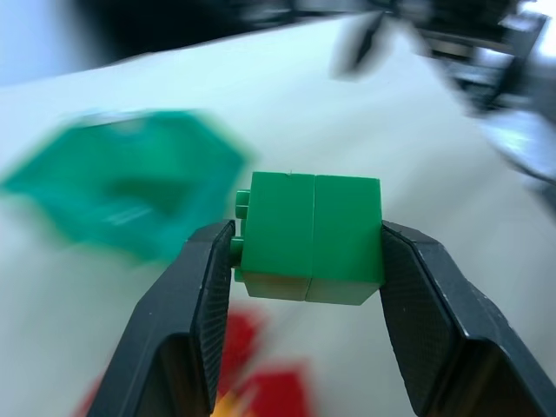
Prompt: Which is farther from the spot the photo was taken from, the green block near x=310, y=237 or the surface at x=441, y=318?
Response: the green block near x=310, y=237

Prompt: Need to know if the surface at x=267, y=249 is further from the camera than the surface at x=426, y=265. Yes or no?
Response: yes

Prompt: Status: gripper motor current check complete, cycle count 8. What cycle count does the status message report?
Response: The status message reports a cycle count of 8.

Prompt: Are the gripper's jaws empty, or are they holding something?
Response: The gripper's jaws are closed on an object and holding it.

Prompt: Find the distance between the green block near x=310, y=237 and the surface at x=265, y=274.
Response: 1.6cm

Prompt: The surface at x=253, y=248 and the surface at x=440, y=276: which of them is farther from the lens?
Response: the surface at x=253, y=248

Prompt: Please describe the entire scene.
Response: Two dark gripper fingers hold a pair of green bricks in sharp focus above a pale tabletop. Behind them, a blurred green object lies to the left, and blurred red and yellow items appear near the bottom. Indistinct dark and metallic items are visible in the background at the top and right.

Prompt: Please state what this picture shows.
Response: The picture shows a dark two-fingered gripper holding green toy bricks above a pale surface.

